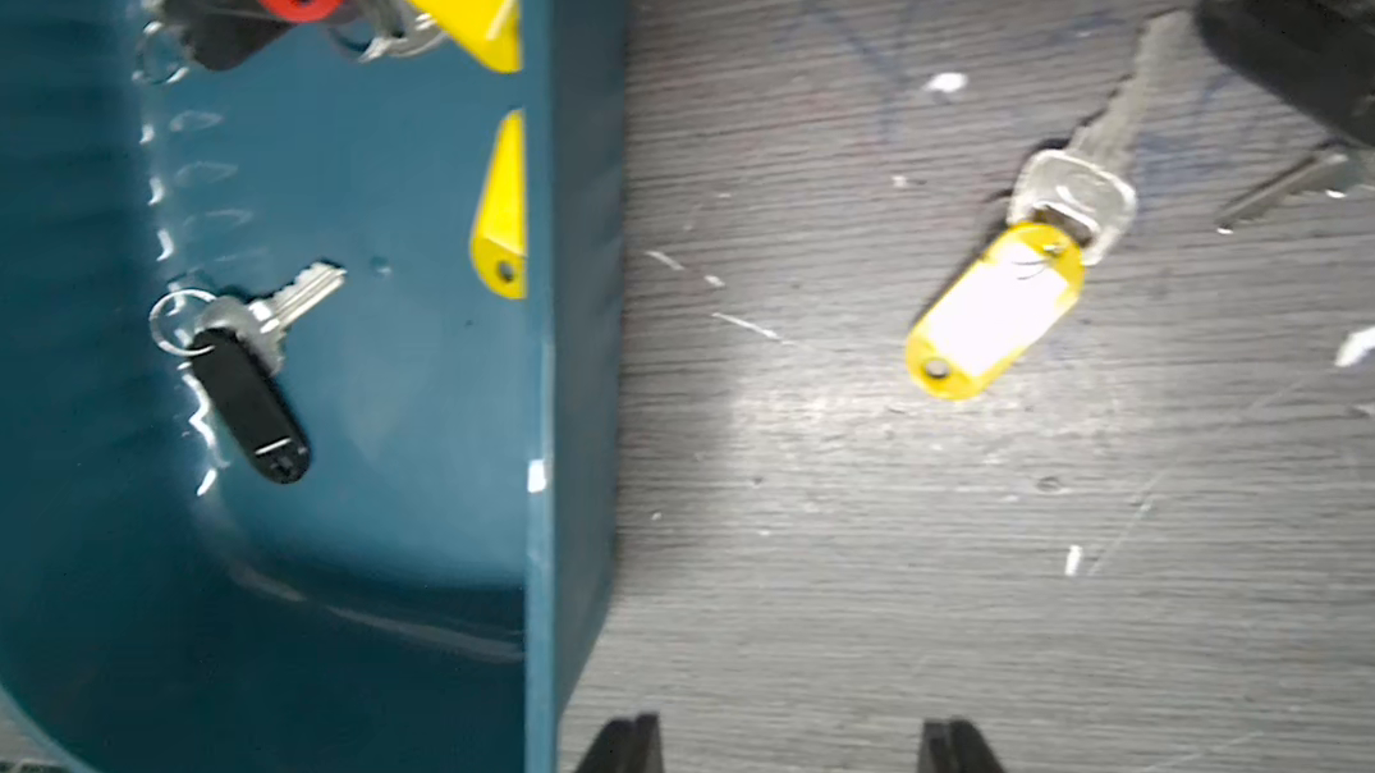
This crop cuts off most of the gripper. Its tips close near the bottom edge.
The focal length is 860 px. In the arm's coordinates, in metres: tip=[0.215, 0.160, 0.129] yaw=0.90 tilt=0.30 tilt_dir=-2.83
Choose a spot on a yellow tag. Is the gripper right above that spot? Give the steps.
Yellow tag: pixel (1016, 292)
Going straight down, the gripper lands at: (944, 346)
Gap right in the picture: about 0.016 m
Gap up in the picture: about 0.014 m
Picture right, in the arm's axes = (cos(yaw), sin(yaw)) = (cos(0.90), sin(0.90)) = (0.622, 0.783)
Picture up, in the arm's axes = (-sin(yaw), cos(yaw)) = (-0.783, 0.622)
Move = gap right * picture right + gap up * picture up = 0.016 * (0.622, 0.783) + 0.014 * (-0.783, 0.622) = (-0.001, 0.021) m
New position = tip + move = (0.215, 0.160) + (-0.001, 0.021) = (0.214, 0.181) m
Length of the move = sqrt((-0.001)^2 + 0.021^2) = 0.021 m
Lined up (within 0.02 m)? 0.021 >= 0.02, so no
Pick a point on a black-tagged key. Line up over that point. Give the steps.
Black-tagged key: pixel (1297, 31)
Going straight down, the gripper lands at: (944, 346)
Gap right in the picture: about 0.066 m
Gap up in the picture: about 0.069 m
Picture right, in the arm's axes = (cos(yaw), sin(yaw)) = (cos(0.90), sin(0.90)) = (0.622, 0.783)
Picture up, in the arm's axes = (-sin(yaw), cos(yaw)) = (-0.783, 0.622)
Move = gap right * picture right + gap up * picture up = 0.066 * (0.622, 0.783) + 0.069 * (-0.783, 0.622) = (-0.013, 0.095) m
New position = tip + move = (0.215, 0.160) + (-0.013, 0.095) = (0.202, 0.255) m
Length of the move = sqrt((-0.013)^2 + 0.095^2) = 0.096 m
Lined up to begin with (within 0.02 m)? 0.096 >= 0.02, so no
